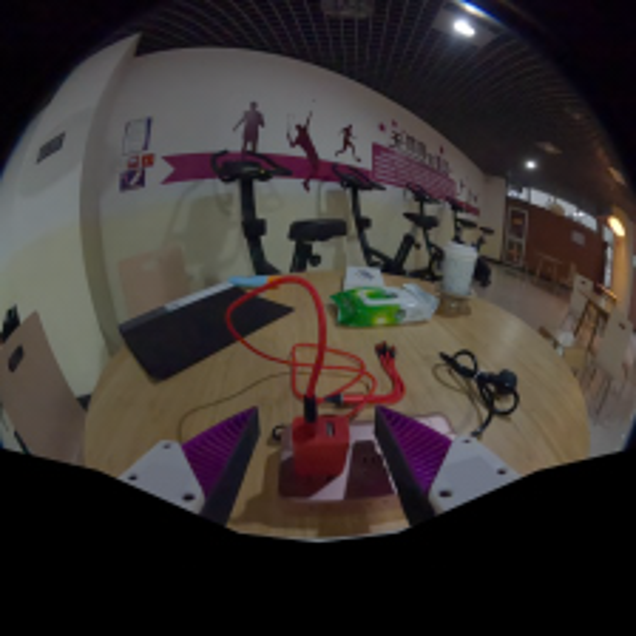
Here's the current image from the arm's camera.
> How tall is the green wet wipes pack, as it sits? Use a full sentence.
In this pose, the height of the green wet wipes pack is 4.6 cm.
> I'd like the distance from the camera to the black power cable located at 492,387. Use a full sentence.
By my estimate, the black power cable located at 492,387 is 27.6 cm from the camera.
